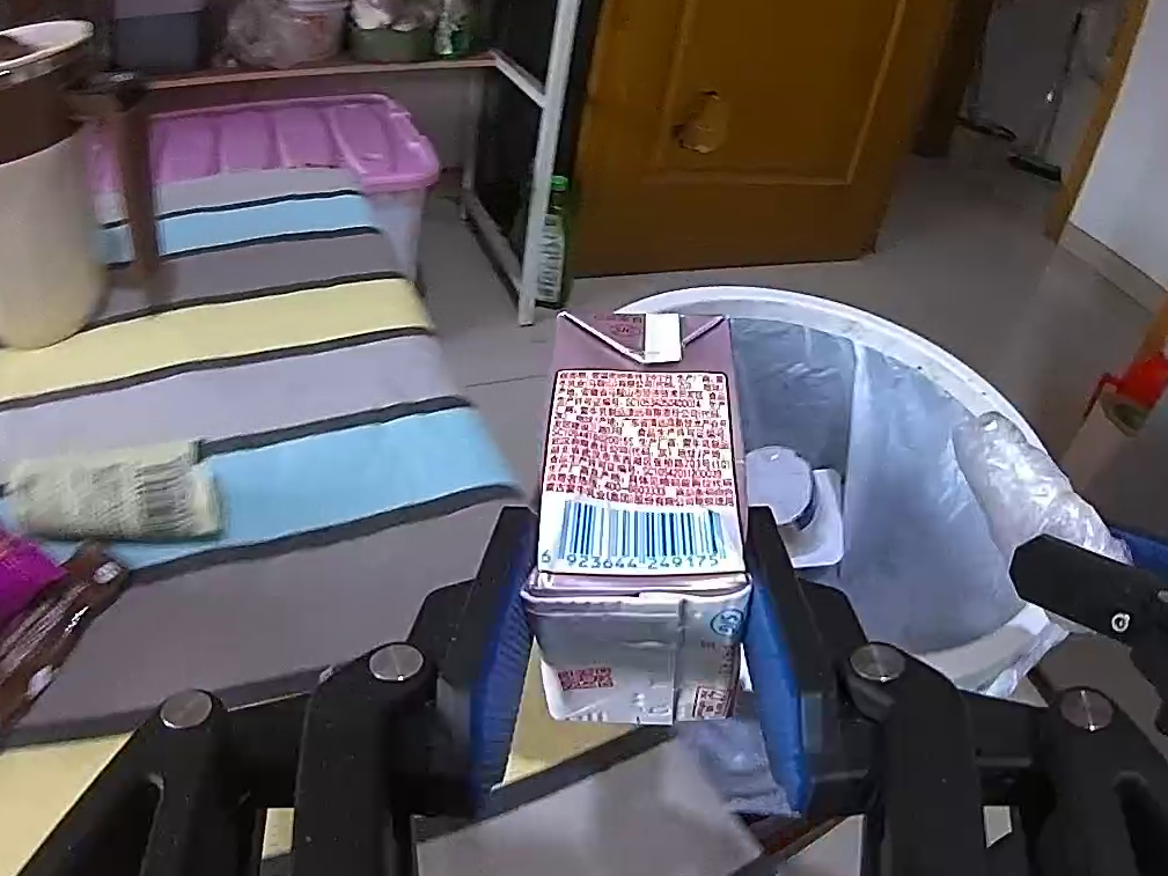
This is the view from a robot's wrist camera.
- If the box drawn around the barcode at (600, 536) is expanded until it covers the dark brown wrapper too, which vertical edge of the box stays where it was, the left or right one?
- Right.
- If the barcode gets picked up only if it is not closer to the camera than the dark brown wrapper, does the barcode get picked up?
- No.
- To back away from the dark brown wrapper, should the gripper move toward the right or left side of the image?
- Right.
